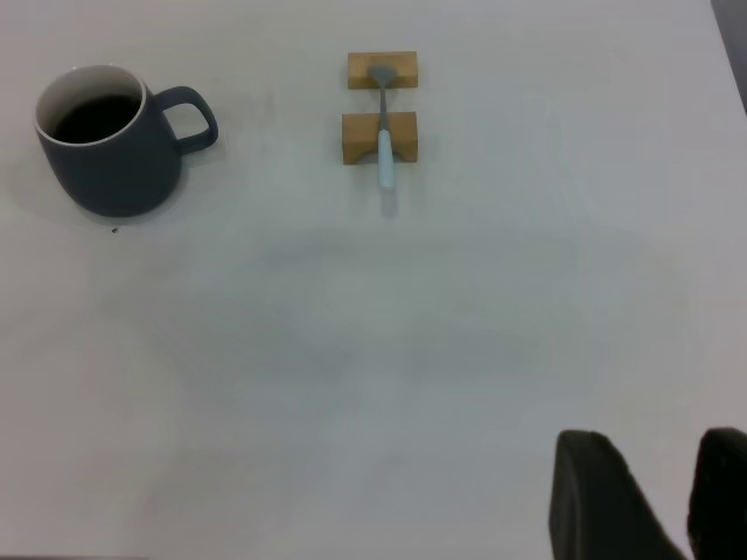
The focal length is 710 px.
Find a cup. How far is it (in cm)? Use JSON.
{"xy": [120, 174], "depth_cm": 52.2}
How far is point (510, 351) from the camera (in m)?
0.51
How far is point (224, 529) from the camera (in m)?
0.45
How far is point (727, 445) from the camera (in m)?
0.12
